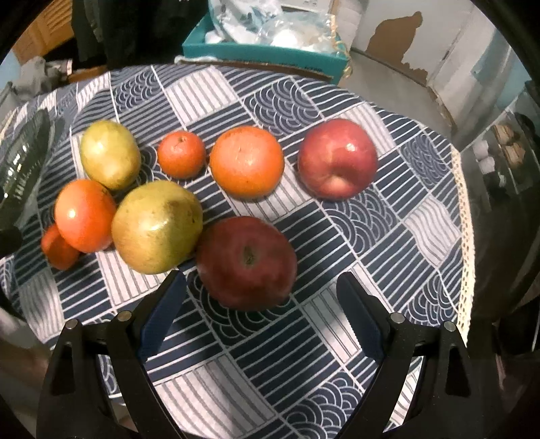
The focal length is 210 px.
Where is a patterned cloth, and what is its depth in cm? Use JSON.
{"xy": [286, 371], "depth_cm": 13.5}
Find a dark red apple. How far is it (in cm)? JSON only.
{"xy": [246, 261], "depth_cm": 11.7}
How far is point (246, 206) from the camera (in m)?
0.19
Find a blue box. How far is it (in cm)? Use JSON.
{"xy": [329, 64], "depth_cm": 32.0}
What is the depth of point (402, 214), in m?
0.19
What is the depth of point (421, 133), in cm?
21.4
